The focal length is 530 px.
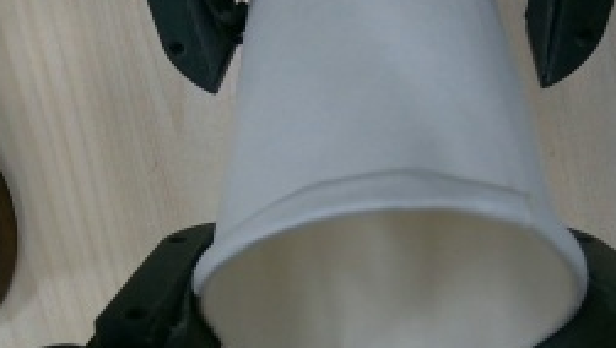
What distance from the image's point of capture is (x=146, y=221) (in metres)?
0.21

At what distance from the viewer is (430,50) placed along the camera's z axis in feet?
0.22

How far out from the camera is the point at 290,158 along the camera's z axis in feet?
0.20

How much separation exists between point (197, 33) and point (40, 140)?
0.14m

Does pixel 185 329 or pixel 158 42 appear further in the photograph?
pixel 158 42

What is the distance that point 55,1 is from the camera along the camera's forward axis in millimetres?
217

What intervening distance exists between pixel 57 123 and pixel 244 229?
0.19m

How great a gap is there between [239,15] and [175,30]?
20 mm

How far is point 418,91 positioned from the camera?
0.205ft

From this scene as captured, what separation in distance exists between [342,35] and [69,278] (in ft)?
0.64

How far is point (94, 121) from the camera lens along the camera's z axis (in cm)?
21.5

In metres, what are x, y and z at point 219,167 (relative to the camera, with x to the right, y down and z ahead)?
(-0.033, -0.002, 0.201)

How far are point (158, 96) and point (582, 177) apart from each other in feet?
0.50

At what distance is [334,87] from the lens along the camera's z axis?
6.5cm

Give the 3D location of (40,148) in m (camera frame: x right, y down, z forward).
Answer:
(-0.108, -0.010, 0.222)

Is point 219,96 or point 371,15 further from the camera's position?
point 219,96

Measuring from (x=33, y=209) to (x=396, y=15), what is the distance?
202 mm

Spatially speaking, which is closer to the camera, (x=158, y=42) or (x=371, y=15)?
(x=371, y=15)

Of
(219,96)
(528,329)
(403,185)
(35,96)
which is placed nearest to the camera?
(403,185)

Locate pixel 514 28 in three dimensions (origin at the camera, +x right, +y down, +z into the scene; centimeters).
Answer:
(6.6, -4.7, 17.2)

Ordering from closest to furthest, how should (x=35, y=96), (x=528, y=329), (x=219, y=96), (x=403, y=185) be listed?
(x=403, y=185), (x=528, y=329), (x=219, y=96), (x=35, y=96)

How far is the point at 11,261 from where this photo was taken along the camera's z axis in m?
0.23

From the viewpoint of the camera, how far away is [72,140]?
0.22m
